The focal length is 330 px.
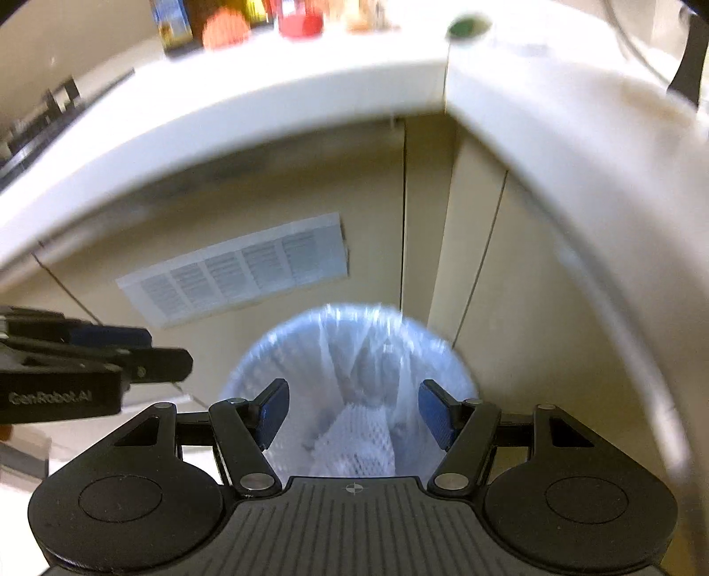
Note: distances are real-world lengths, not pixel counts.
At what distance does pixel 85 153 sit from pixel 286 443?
35.9 centimetres

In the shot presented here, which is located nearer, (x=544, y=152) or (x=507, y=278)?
(x=544, y=152)

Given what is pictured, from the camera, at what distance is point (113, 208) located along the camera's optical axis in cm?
20.5

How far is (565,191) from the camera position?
11.6 centimetres

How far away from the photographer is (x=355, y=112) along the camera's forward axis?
0.609 ft

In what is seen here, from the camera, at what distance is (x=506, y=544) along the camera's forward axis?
3.9cm

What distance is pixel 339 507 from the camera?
0.05m

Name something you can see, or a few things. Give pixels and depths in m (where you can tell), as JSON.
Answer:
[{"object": "white L-shaped counter", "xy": [309, 92], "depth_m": 0.169}, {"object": "pale blue mesh waste bin", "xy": [265, 359]}, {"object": "red cup", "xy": [301, 19]}, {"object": "white foam net", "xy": [354, 438]}]

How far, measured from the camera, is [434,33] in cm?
19.0

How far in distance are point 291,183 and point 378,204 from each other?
0.08 meters

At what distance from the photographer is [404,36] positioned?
221mm

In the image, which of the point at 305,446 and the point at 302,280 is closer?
the point at 302,280

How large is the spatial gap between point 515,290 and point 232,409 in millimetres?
206

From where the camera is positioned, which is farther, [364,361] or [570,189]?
[364,361]

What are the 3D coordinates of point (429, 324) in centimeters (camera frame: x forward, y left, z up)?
(46.2, -11.0, -2.5)

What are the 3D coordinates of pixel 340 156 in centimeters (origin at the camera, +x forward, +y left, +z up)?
(23.4, 0.8, 11.4)

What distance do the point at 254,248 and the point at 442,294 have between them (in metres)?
0.22

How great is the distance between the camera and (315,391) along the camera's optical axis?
39.9 cm
